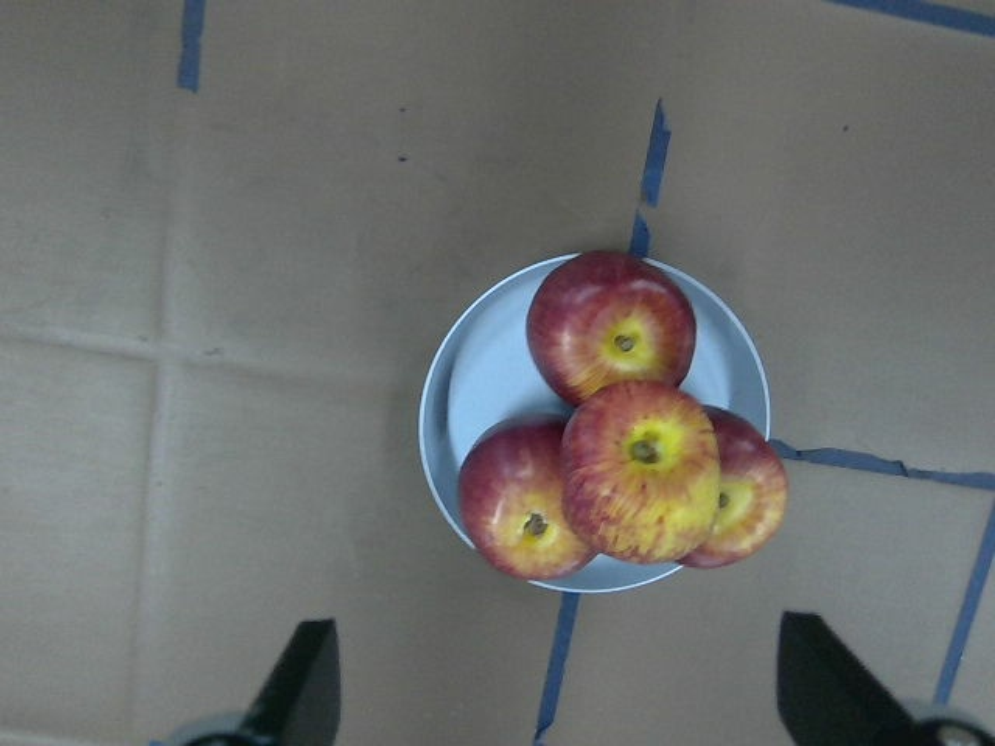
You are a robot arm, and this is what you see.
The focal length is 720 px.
how much do we shift the wrist sideways to center the fingers on the dark apple located at <610, 319>
I need it in cm.
It's 3.5 cm right.
Estimate the vertical offset, in the tool frame, from the end-effector axis to the dark apple located at <610, 319>. I need it in cm.
Estimate: 6.7 cm up.
how far in front of the tool tip is the dark apple located at <610, 319>, along the approach
I need it in cm.
Approximately 16.1 cm.
